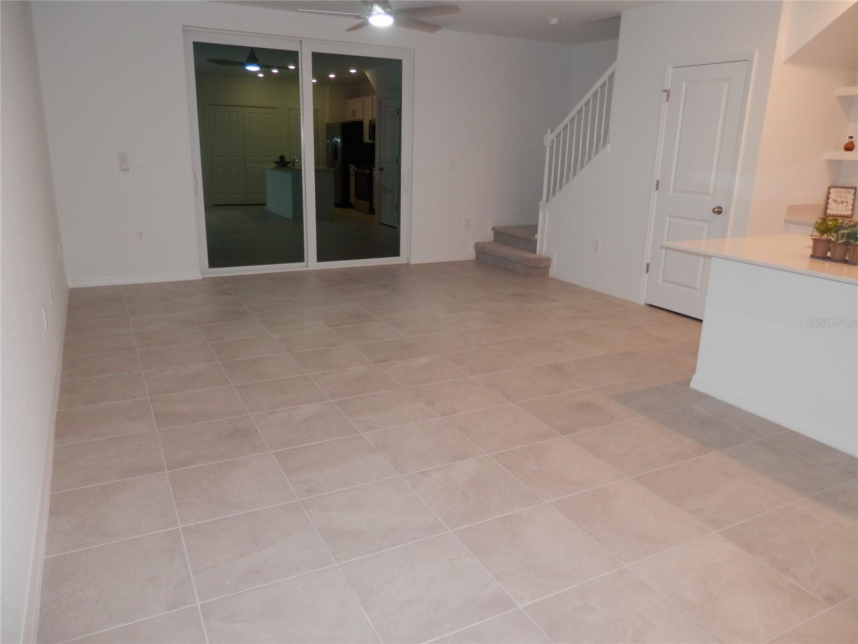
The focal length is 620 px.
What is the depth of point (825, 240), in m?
3.503
